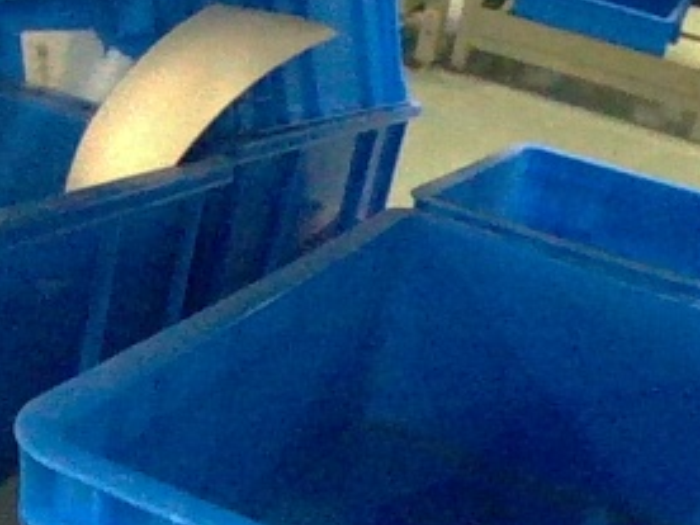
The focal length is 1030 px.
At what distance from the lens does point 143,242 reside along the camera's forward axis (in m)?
0.63

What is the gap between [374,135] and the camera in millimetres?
1022

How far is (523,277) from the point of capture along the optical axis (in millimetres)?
678

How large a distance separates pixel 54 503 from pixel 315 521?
1.010ft

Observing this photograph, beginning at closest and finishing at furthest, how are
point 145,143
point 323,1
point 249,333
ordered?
point 249,333 → point 145,143 → point 323,1

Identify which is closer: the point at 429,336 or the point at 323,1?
the point at 429,336

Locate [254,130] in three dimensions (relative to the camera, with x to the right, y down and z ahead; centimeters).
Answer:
(-7.1, -9.9, 78.5)

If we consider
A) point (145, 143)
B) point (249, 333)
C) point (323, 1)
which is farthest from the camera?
point (323, 1)

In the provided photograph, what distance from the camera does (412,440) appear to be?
710mm

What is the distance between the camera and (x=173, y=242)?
2.198 feet

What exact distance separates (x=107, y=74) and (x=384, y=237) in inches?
11.01

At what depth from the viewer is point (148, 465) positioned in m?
0.40

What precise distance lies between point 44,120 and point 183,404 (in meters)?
0.39

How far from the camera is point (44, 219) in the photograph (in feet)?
1.68

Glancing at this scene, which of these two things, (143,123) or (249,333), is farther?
(143,123)

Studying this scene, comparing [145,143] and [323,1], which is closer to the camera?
[145,143]

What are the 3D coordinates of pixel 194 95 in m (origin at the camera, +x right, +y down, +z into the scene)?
(-0.100, -0.108, 0.680)

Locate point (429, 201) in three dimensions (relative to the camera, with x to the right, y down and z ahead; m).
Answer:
(0.057, -0.043, 0.730)

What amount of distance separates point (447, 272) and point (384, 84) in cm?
40.4

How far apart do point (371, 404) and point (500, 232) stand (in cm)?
15.2

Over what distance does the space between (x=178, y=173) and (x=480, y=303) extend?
0.22 meters

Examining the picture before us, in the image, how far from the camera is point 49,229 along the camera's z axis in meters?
0.52

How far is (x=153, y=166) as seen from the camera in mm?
669
